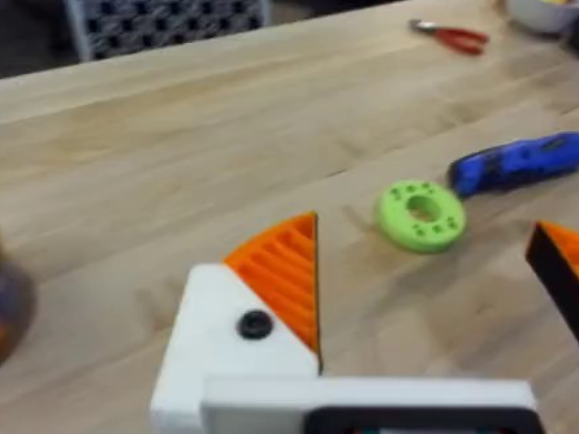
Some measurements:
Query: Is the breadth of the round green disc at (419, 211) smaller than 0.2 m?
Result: yes
